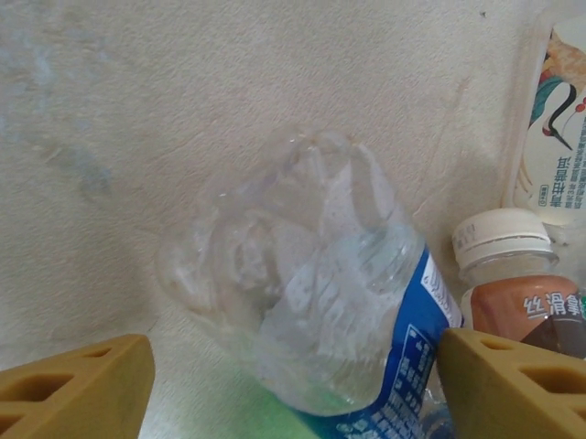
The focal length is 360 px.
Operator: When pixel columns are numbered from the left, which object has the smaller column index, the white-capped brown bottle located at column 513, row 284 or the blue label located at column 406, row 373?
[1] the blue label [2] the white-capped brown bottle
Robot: [1]
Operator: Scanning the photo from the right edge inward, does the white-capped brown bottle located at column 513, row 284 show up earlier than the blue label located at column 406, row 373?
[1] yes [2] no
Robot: [1]
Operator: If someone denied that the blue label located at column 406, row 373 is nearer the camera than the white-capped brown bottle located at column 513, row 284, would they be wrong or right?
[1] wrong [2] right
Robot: [1]
